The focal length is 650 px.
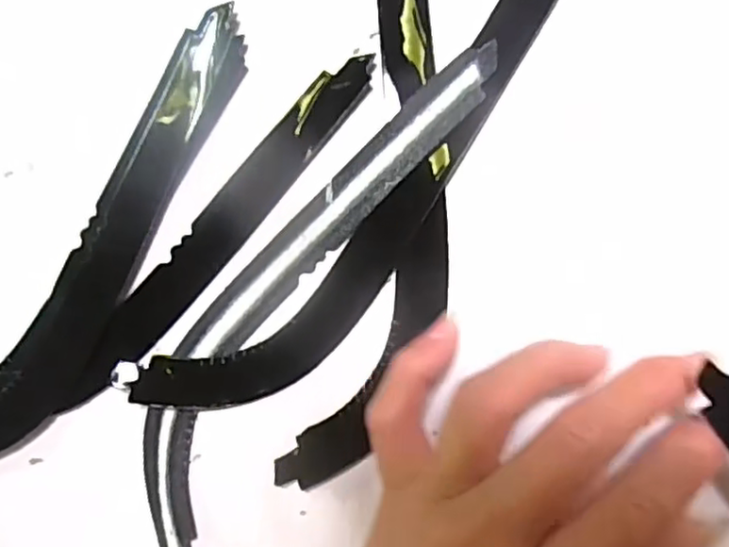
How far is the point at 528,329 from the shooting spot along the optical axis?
222mm

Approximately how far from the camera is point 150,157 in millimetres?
235

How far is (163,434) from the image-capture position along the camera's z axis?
23.7 centimetres

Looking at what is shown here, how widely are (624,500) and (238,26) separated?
193 millimetres

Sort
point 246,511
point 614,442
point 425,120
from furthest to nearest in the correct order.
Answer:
point 246,511 > point 425,120 > point 614,442

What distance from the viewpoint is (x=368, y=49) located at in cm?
22.2

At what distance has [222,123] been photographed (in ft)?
0.76

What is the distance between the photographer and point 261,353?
0.759ft

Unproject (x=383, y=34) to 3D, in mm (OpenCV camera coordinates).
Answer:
(7, -81, 222)

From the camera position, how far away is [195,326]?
0.24m

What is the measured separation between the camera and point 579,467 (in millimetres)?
168

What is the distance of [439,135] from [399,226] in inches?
1.29

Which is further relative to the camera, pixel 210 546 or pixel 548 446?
pixel 210 546

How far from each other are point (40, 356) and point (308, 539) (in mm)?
117

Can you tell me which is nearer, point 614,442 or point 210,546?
point 614,442

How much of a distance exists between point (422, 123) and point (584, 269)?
0.245 ft

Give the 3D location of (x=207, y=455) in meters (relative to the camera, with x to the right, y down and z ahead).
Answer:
(-0.056, 0.065, 0.237)

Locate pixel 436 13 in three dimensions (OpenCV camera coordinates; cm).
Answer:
(2.4, -8.8, 21.9)

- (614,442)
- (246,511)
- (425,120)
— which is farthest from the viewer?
(246,511)

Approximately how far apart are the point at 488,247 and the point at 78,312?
0.15m

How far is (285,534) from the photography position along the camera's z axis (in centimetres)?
23.1

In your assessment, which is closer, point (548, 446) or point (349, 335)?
point (548, 446)

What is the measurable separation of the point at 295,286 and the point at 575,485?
0.365 ft
